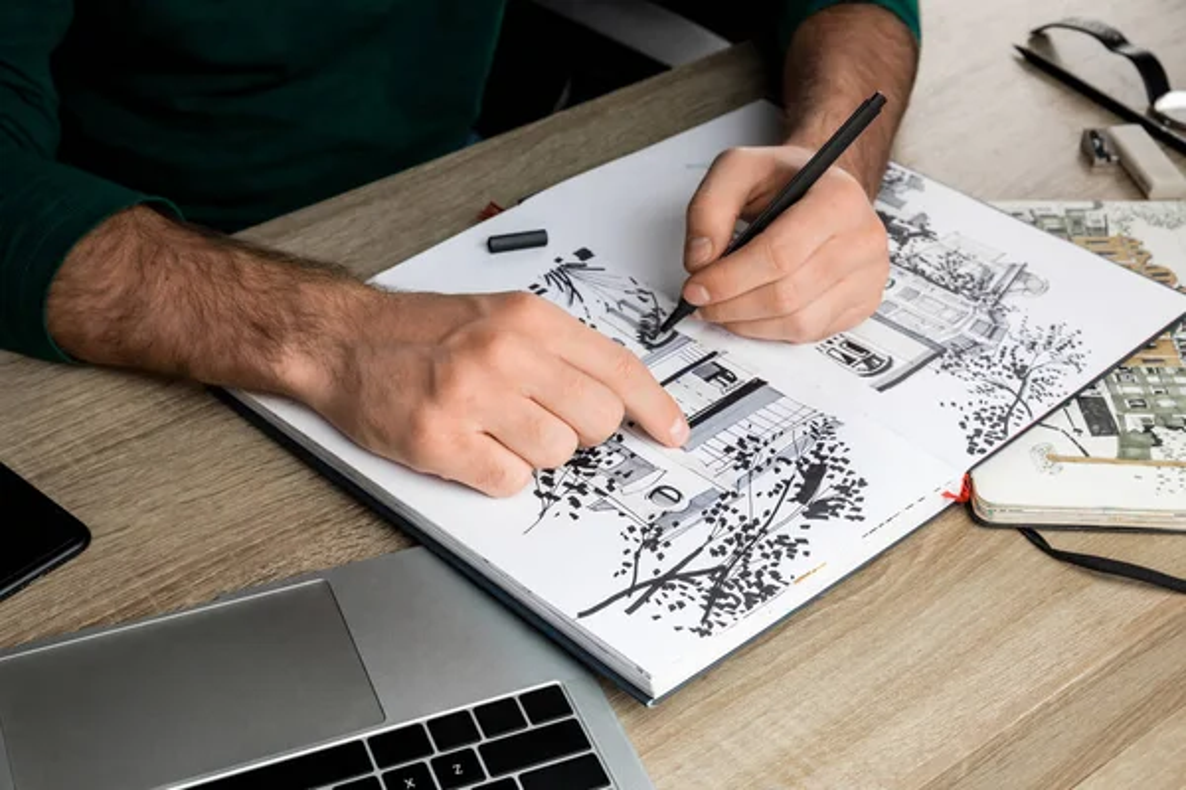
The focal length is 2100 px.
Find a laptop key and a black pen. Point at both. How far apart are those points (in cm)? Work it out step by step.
Laptop key: pixel (534, 747), depth ≈ 73.6 cm
Black pen: pixel (793, 188), depth ≈ 90.1 cm
Difference across the image ≈ 23.8 cm
Depth difference = 90.1 - 73.6 = 16.5 cm
Total distance = √(difference across the image² + depth difference²) = √(23.8² + 16.5²) = 29.0 cm
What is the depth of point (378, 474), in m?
0.82
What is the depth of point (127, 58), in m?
1.08
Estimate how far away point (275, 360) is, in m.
0.85
